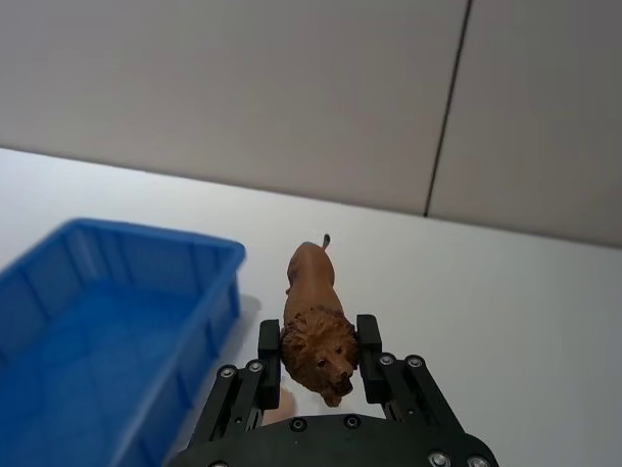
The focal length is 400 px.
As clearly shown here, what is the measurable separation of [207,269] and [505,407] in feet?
0.87

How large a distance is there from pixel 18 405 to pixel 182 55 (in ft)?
1.33

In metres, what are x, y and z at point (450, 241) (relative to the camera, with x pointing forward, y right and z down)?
(0.472, 0.164, 0.010)

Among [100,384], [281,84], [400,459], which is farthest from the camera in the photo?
[281,84]

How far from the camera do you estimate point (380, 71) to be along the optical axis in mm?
438

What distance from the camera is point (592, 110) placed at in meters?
0.40

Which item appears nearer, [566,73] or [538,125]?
[566,73]

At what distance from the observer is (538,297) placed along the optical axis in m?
0.40

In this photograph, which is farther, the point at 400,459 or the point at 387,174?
the point at 387,174

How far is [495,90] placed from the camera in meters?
0.42

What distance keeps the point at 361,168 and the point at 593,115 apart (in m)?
0.25

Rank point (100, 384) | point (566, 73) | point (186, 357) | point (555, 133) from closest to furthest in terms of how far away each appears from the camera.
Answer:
point (186, 357) → point (100, 384) → point (566, 73) → point (555, 133)

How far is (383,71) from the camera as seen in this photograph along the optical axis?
0.44 m

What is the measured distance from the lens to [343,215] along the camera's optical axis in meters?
0.51

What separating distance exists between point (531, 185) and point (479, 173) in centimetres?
5.8

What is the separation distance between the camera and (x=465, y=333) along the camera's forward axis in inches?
14.18

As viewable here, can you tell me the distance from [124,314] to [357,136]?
12.65 inches

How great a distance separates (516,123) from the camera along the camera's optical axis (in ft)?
1.40

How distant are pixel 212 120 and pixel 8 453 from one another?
1.326ft

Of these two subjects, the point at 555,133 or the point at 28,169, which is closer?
the point at 555,133

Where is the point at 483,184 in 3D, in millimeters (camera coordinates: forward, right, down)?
(475, 204, -58)

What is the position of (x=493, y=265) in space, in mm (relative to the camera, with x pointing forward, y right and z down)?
(438, 199, 34)

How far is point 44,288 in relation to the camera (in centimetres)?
34.2
